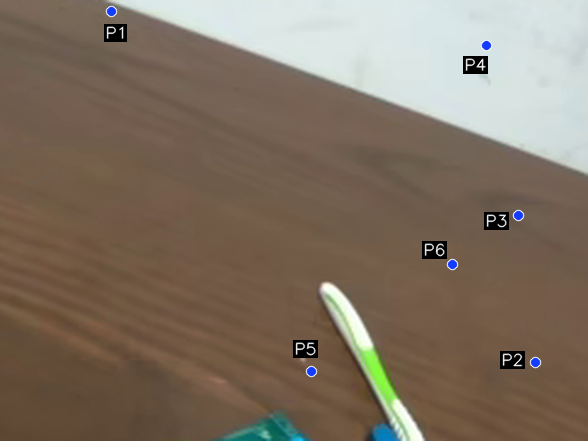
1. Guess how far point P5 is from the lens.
0.35 meters
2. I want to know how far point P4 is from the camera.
0.57 meters
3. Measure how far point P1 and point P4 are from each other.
0.28 meters
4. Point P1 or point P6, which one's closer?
point P6
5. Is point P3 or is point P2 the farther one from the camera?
point P3
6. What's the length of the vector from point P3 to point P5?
0.23 meters
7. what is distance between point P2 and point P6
0.08 meters
